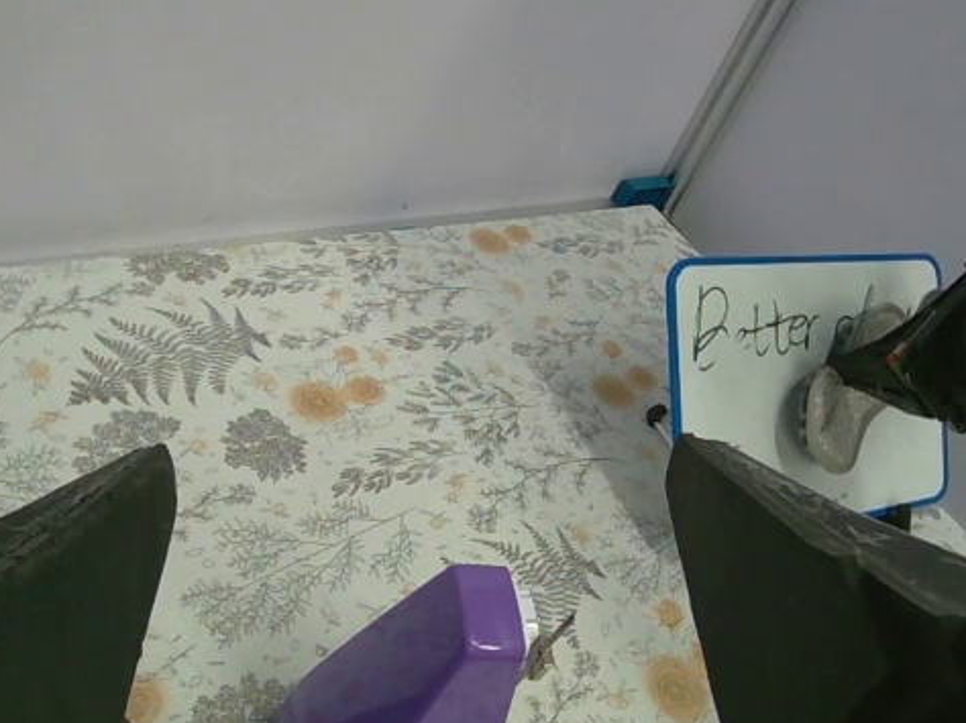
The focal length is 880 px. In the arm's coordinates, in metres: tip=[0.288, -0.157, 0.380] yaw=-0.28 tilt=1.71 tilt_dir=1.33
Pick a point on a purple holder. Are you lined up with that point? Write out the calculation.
Purple holder: at (390, 721)
Where the gripper would land if lowered vertically: below the image
Error right in the image ≈ 0.052 m
Error up in the image ≈ 0.066 m
Image right, in the arm's axes = (cos(yaw), sin(yaw)) = (cos(-0.28), sin(-0.28)) = (0.961, -0.276)
Image up, in the arm's axes = (-sin(yaw), cos(yaw)) = (0.276, 0.961)
Move = error right * image right + error up * image up = 0.052 * (0.961, -0.276) + 0.066 * (0.276, 0.961) = (0.068, 0.049) m
Target = tip + move = (0.288, -0.157) + (0.068, 0.049) = (0.356, -0.108) m
Distance to move = sqrt(0.068^2 + 0.049^2) = 0.084 m
Lined up (within 0.02 m)? 0.084 >= 0.02, so no
